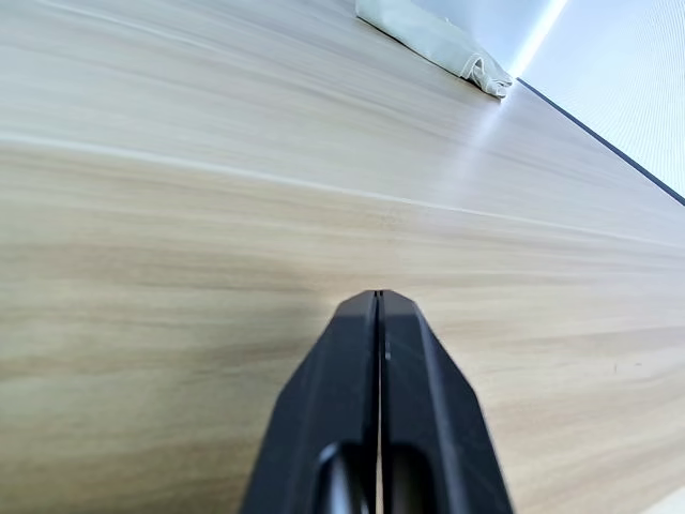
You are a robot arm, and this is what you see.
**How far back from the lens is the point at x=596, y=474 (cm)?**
11.5 cm.

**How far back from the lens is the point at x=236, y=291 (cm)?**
10.7 cm.

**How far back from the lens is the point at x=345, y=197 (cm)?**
16.2 cm.

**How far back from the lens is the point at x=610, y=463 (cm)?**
12.2 cm.

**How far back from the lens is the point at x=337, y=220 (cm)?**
14.9 cm.

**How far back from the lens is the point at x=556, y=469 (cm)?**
11.0 cm.

